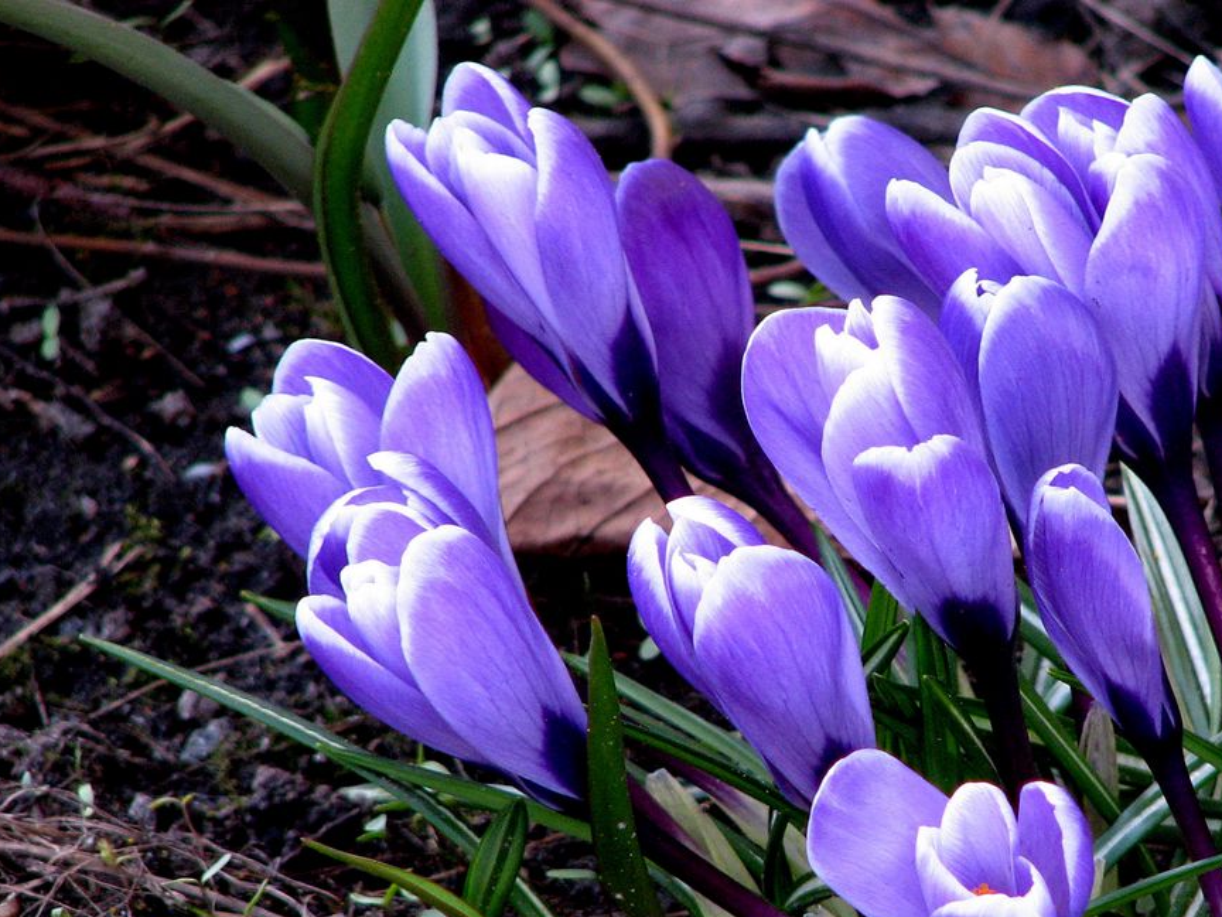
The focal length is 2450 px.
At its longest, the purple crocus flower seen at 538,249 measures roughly 5.6 cm.
